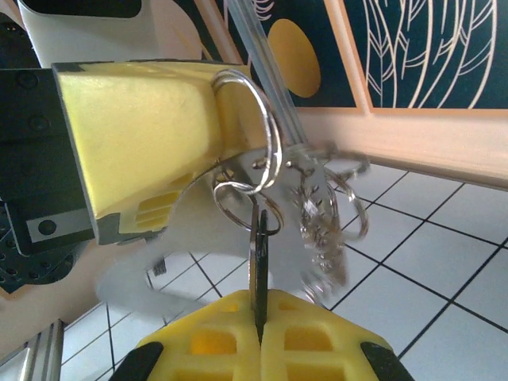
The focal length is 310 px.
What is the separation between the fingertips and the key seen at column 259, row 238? 2.6 cm
